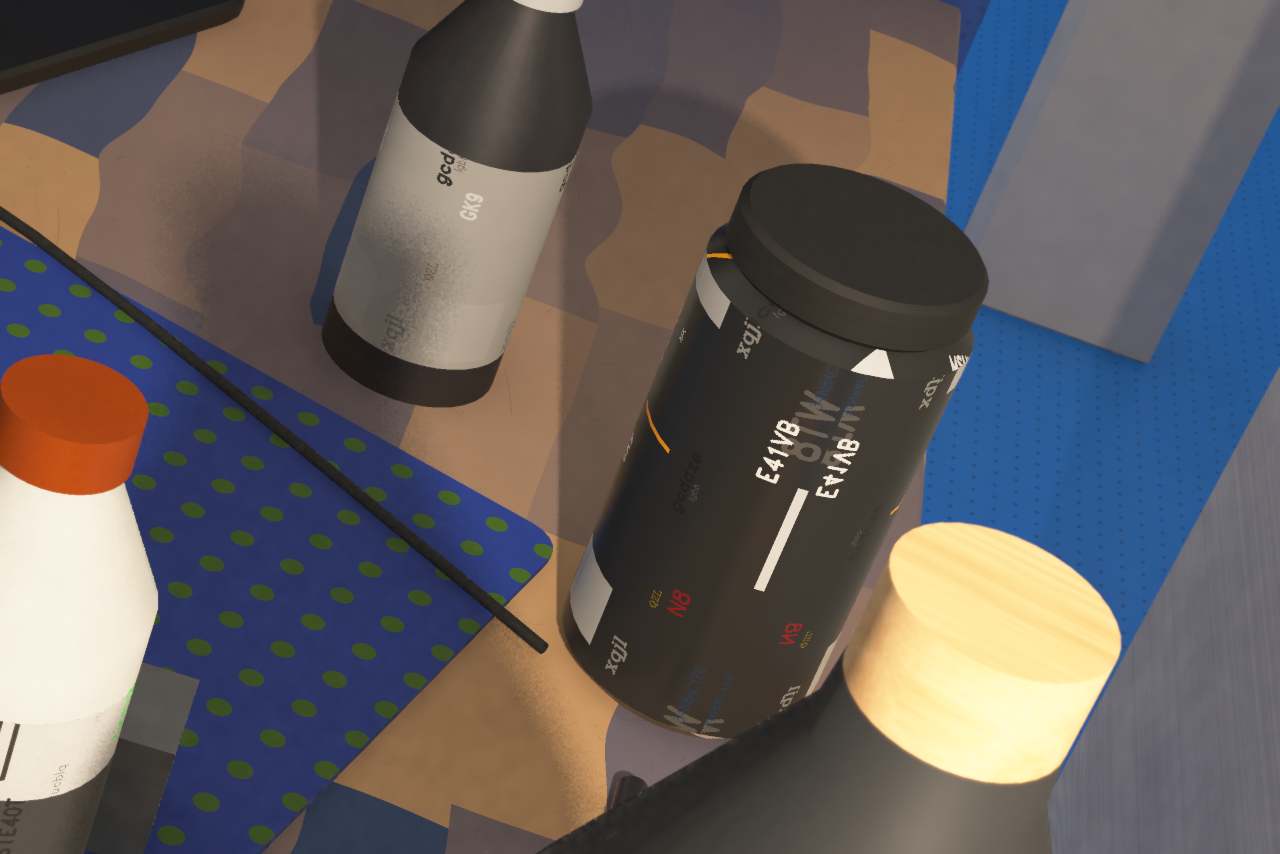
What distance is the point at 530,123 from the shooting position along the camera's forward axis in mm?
872

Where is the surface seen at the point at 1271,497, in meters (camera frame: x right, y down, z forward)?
(0.292, 0.033, 1.363)

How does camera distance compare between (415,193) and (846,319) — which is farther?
(415,193)

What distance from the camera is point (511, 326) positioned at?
0.930m

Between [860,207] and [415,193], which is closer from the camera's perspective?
[860,207]

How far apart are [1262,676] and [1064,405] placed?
4.454 feet

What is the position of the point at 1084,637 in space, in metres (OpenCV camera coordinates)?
(0.054, 0.025, 0.355)

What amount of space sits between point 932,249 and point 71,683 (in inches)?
11.17

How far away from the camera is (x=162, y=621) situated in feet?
2.606

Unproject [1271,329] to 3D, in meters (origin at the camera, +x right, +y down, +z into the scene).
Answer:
(0.619, -0.096, 2.891)

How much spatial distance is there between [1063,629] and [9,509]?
296mm

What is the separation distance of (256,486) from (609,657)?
11.8cm

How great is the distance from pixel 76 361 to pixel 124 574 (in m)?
0.045

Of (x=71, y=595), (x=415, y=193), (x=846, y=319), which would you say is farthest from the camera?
(x=415, y=193)

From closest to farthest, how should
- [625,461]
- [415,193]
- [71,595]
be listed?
[71,595] < [625,461] < [415,193]

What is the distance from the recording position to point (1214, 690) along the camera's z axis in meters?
1.345

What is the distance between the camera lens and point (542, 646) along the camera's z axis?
0.835 meters

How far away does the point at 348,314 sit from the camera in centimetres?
92.0

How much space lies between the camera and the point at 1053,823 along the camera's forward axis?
5.074ft

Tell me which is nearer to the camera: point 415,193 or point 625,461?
point 625,461

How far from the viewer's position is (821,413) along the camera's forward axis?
76.6 centimetres

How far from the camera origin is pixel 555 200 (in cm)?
90.2

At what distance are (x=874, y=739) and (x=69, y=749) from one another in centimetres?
30.1
